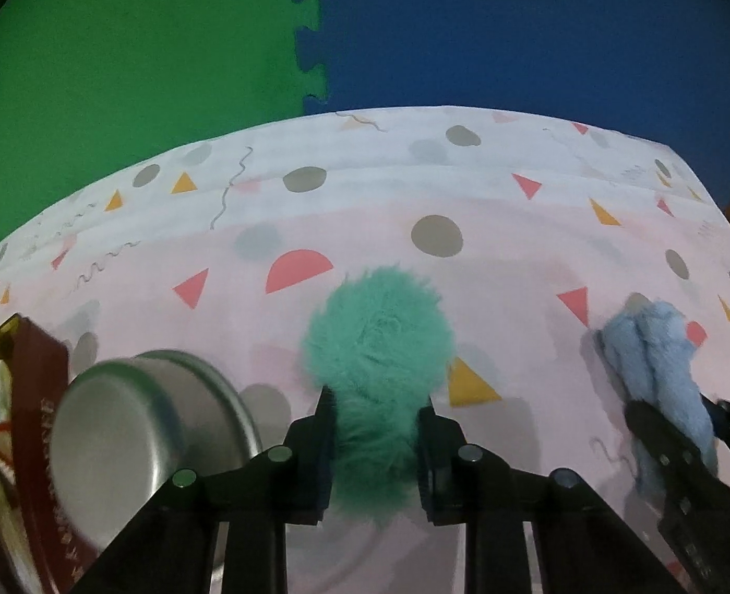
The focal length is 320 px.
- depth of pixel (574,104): 266 millimeters
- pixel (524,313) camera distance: 158 millimeters
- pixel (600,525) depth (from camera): 41 millimeters
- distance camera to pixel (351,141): 239 millimeters
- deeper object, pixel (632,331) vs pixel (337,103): pixel (337,103)
